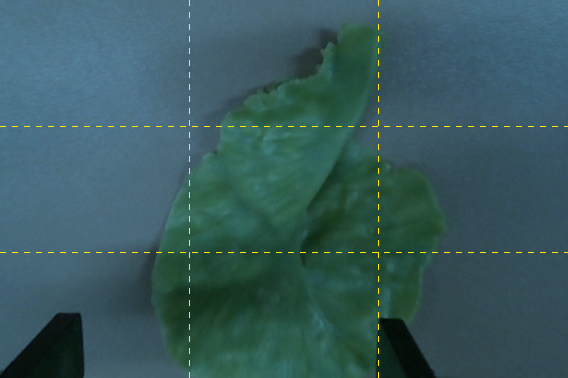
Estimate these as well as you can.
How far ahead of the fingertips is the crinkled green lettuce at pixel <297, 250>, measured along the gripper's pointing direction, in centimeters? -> 3.3cm.
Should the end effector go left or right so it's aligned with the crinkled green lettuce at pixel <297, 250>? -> Right.
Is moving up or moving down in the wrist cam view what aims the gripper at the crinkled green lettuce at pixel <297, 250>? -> Up.
